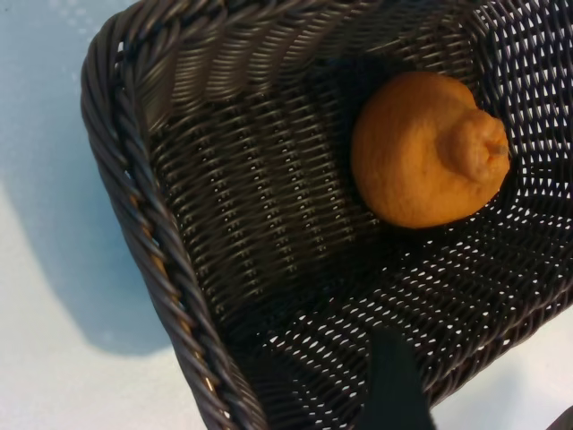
the orange at pixel (429,149), width
(in meters) A rough figure will do.
0.06m

How far does the camera sit from the orange at pixel (429,149) (meters)? A rough figure will do.
0.18m

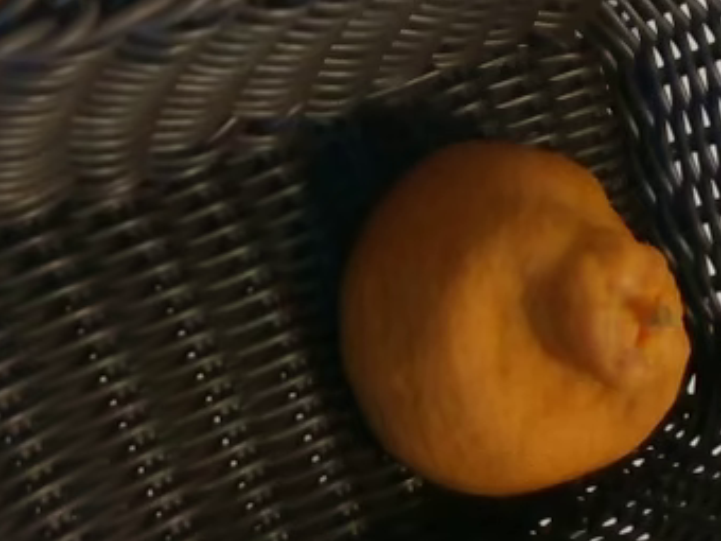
How far does the camera sit from the orange at pixel (512,317) (meters)? A rough figure will do.
0.18m

